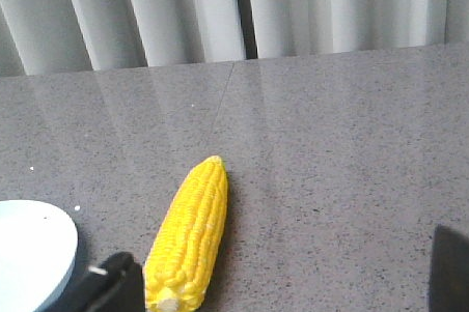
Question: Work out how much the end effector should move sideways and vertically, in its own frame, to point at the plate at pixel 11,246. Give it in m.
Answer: 0.239 to the left, 0.170 down

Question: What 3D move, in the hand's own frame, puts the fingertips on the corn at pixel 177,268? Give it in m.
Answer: 0.074 to the left, 0.131 down, 0.200 forward

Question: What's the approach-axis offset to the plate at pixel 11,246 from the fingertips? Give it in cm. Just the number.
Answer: 29.1

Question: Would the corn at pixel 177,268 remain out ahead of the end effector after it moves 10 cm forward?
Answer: yep

